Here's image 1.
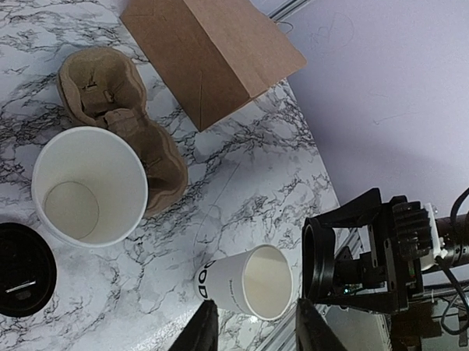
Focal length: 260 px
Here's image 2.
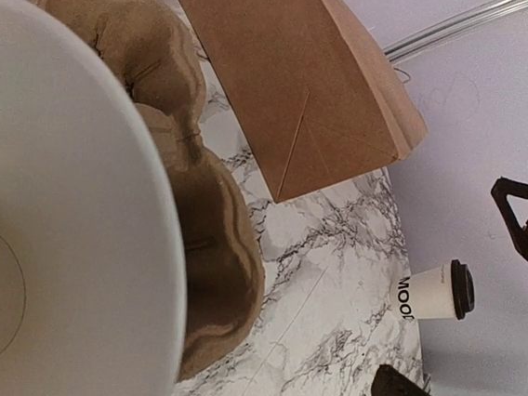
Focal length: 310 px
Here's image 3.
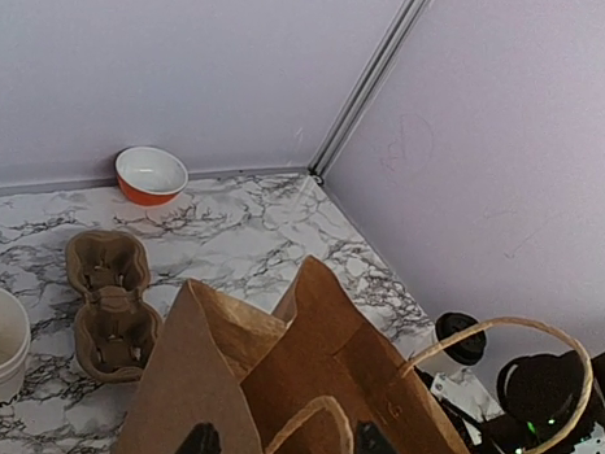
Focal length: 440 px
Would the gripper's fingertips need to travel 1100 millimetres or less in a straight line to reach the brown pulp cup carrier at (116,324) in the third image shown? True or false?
true
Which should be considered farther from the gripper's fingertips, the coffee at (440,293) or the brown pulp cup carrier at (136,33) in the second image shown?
the coffee
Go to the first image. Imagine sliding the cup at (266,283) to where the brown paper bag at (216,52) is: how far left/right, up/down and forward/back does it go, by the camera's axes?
66 millimetres left / 306 millimetres up / 21 millimetres forward
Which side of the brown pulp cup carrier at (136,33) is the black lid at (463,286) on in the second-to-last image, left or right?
right
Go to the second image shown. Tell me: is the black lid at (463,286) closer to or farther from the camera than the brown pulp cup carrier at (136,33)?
farther
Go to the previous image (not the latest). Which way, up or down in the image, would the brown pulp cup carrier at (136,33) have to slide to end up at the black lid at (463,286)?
down
